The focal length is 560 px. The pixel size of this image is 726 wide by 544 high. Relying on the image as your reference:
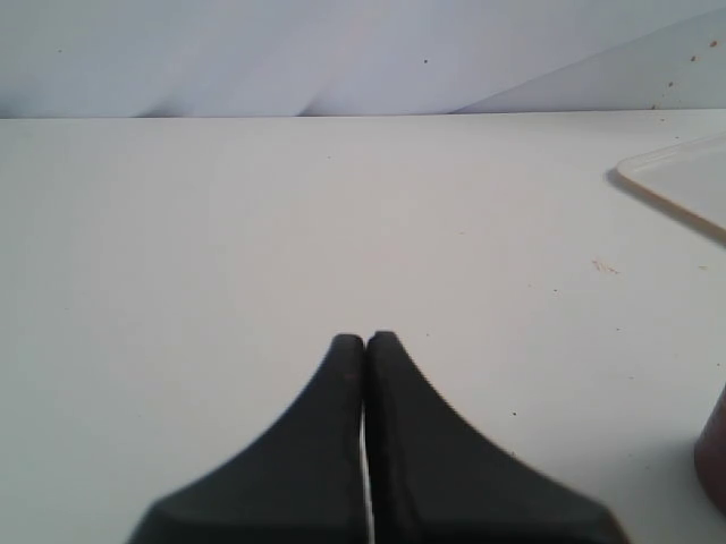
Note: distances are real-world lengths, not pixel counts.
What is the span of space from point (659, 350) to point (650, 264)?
0.10 metres

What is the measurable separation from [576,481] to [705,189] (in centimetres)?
38.2

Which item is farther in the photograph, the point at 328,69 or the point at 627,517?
the point at 328,69

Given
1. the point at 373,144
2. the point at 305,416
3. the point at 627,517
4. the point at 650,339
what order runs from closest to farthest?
the point at 305,416 → the point at 627,517 → the point at 650,339 → the point at 373,144

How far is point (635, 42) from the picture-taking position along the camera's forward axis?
684mm

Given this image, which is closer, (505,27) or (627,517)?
(627,517)

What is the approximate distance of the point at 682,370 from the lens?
0.35 metres

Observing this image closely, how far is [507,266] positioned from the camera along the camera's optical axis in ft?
1.46

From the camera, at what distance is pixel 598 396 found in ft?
1.09

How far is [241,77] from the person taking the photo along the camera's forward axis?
705 mm

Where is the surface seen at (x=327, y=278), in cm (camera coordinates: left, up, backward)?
(2.6, -2.4, -43.4)

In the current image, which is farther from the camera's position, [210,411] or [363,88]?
[363,88]

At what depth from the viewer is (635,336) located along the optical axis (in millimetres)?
376

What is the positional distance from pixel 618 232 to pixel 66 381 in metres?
0.44

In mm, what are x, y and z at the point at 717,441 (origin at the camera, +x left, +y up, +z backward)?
(-168, -92, -266)

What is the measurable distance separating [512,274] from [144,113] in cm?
53.7

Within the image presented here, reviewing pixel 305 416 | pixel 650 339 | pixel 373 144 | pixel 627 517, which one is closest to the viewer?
pixel 305 416

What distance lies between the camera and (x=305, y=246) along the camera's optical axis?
0.47m

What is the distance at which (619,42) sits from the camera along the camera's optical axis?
68.4 centimetres

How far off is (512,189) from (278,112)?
33.8cm

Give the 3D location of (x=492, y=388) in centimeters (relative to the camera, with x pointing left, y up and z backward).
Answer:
(-7.9, -8.5, -33.7)

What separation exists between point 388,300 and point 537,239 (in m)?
0.15

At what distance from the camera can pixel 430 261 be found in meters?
0.45
